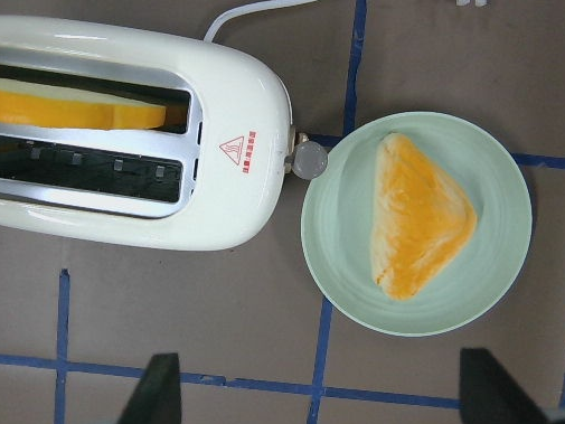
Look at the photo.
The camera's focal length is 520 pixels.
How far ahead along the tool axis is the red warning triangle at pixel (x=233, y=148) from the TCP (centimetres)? 15.3
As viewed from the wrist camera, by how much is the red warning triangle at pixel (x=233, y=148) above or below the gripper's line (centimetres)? 6.3 up
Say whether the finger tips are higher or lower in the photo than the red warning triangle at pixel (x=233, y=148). lower
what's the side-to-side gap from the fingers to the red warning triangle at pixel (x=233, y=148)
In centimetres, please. 3.9 left
